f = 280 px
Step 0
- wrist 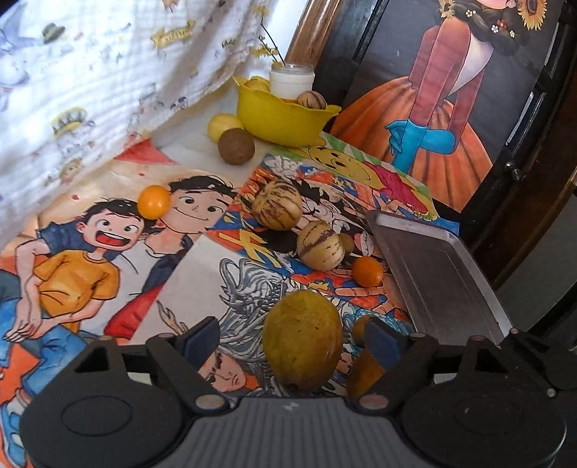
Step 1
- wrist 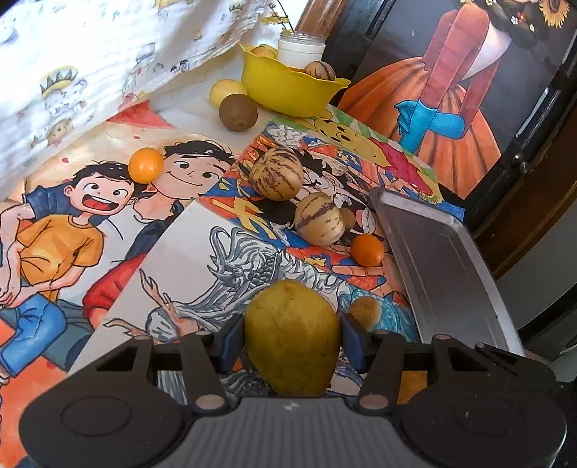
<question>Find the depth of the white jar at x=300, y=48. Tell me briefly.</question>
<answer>Somewhere near 39.5 cm.</answer>
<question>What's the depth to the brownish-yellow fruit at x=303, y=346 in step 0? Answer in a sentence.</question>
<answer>It's 15.0 cm away.</answer>
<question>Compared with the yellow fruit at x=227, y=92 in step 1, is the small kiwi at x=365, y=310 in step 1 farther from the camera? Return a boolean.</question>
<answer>false</answer>
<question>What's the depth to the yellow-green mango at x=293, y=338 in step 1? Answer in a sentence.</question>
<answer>The yellow-green mango at x=293, y=338 in step 1 sits about 12.1 cm away.</answer>
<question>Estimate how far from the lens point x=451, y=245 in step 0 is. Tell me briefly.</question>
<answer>42.8 cm.</answer>
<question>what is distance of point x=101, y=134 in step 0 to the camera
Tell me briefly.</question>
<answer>Roughly 19.6 cm.</answer>
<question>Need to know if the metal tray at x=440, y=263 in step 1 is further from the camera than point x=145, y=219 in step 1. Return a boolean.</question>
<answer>true</answer>
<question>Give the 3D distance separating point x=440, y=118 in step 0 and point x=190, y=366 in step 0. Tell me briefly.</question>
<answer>Approximately 98.1 cm.</answer>
